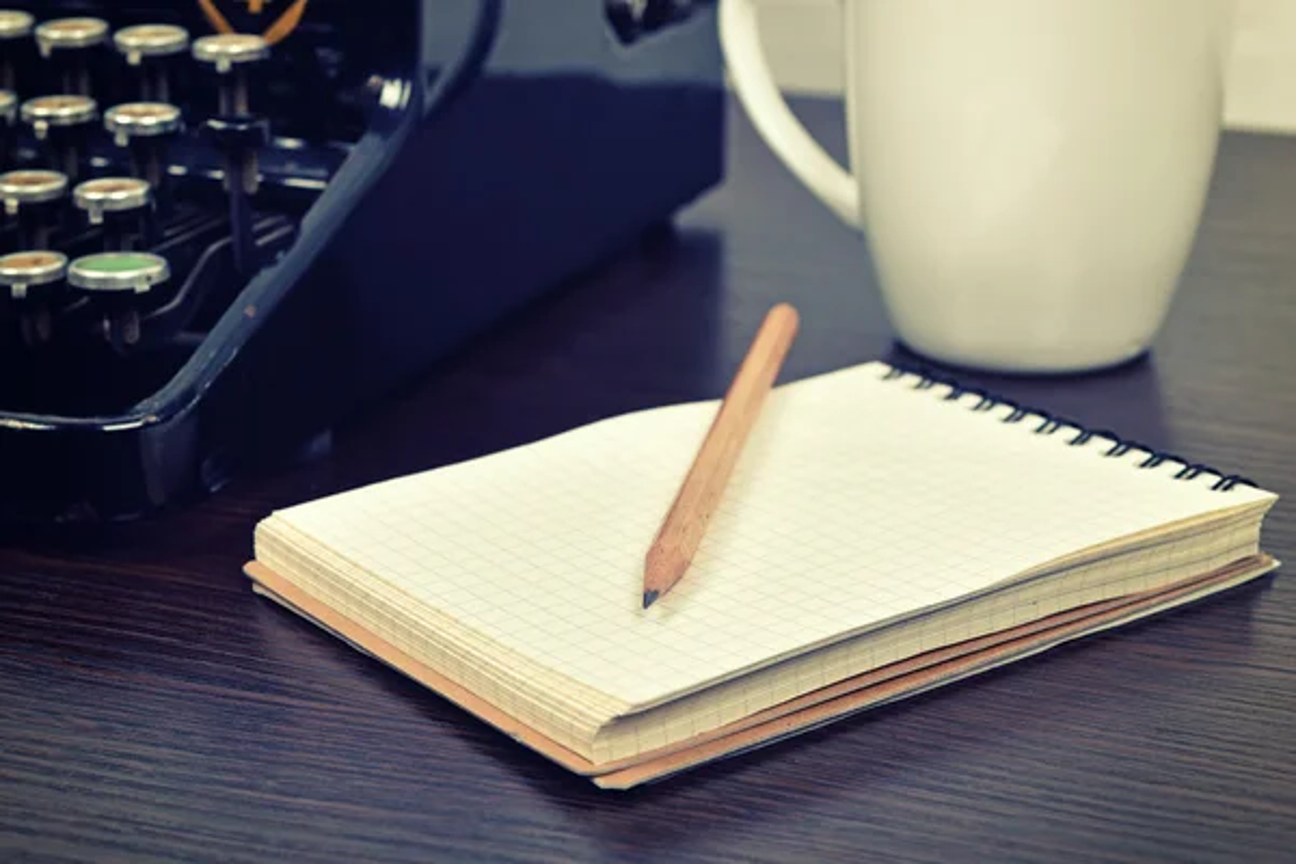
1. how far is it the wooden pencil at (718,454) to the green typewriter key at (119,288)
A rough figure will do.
0.10 metres
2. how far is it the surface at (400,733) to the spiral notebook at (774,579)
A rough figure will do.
0.06 metres
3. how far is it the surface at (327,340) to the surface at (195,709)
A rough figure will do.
0.10 metres
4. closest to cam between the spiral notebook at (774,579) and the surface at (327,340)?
the spiral notebook at (774,579)
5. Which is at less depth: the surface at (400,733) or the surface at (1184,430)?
the surface at (400,733)
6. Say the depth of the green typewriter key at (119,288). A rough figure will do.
0.46 metres
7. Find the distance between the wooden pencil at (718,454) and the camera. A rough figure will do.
0.45 metres
